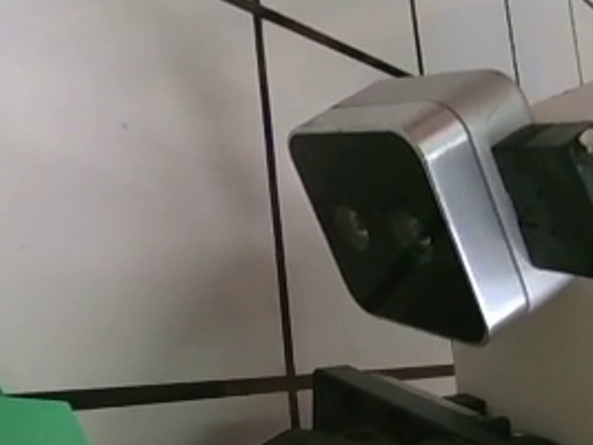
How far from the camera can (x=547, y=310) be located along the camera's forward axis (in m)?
0.17

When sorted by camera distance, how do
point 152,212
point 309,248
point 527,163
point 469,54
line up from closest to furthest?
point 527,163
point 152,212
point 309,248
point 469,54

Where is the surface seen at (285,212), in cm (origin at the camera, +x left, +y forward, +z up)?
(0.4, 23.6, 0.2)

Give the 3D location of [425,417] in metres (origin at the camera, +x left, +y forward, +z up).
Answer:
(-0.024, 0.173, -0.037)

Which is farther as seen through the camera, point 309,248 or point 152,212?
point 309,248

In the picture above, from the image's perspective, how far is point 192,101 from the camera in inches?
8.28

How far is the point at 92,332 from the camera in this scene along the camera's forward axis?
0.17 metres

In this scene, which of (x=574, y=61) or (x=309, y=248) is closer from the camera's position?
(x=309, y=248)

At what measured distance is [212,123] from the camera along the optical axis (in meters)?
0.22

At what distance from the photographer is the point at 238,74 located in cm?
22.9

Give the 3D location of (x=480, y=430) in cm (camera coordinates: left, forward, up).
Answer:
(-3.3, 16.7, -3.8)

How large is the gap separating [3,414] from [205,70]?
0.398 ft

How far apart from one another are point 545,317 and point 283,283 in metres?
0.08

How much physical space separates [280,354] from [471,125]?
98mm

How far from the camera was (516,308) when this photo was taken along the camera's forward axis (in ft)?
0.49

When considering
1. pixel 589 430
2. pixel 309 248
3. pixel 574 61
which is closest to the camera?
pixel 589 430

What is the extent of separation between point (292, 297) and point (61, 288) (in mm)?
80

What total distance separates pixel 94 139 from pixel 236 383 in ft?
0.22

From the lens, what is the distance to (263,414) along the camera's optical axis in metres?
0.21

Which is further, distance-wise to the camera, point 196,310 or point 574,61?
point 574,61

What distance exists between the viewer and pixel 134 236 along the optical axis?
0.18 metres

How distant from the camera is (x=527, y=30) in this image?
1.435ft

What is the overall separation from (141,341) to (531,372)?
76 millimetres
